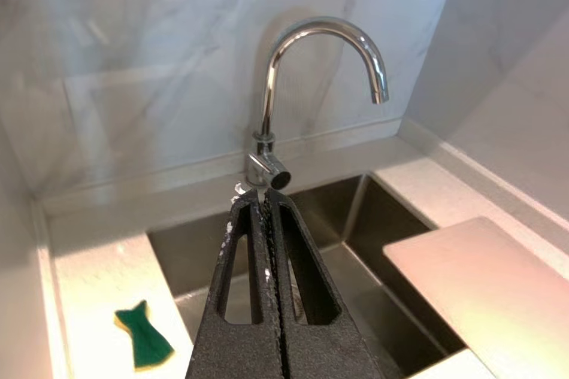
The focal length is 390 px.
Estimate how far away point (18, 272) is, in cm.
45.6
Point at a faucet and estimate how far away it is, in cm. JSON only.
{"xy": [266, 171], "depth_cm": 73.7}
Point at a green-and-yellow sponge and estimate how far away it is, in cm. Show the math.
Location: (151, 348)
Endpoints: (133, 307), (156, 365)
Size in pixels = √((156 - 133)² + (365 - 307)²) = 62 px
Physical size ≈ 8.7 cm
Distance from the camera = focal length × physical size / size in pixels = 390 × 8.7 / 62 = 54.7 cm
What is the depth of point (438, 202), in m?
0.80
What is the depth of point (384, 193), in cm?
84.9
